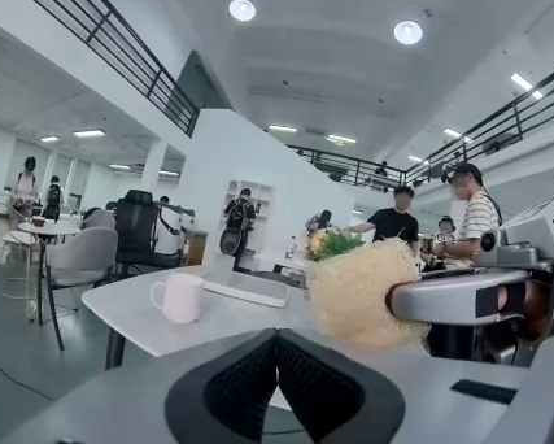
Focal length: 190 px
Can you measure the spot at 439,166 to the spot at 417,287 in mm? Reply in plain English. I get 5237 mm.
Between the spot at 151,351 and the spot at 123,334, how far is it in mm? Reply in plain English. Looks like 73 mm.
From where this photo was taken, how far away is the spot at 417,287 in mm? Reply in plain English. Its depth is about 112 mm.
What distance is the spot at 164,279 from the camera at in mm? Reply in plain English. That's 590 mm.
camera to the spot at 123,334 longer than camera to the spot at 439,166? no
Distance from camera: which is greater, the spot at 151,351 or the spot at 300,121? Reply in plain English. I think the spot at 300,121.
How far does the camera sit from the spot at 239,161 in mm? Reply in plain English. Depth: 3865 mm.
